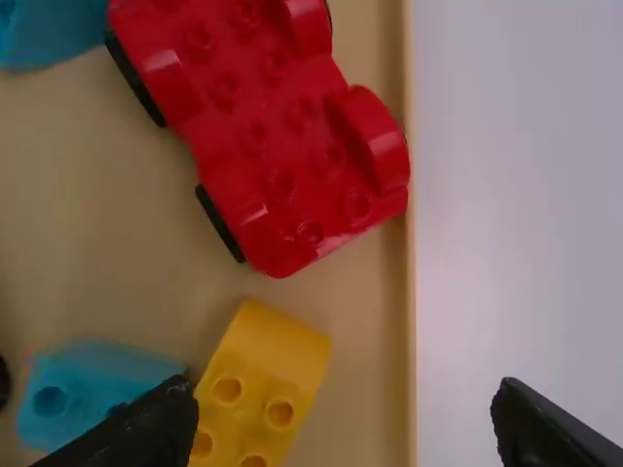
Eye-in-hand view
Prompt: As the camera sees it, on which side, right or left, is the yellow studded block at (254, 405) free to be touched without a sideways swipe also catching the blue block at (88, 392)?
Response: right

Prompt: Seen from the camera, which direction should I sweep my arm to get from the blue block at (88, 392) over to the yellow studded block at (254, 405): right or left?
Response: right

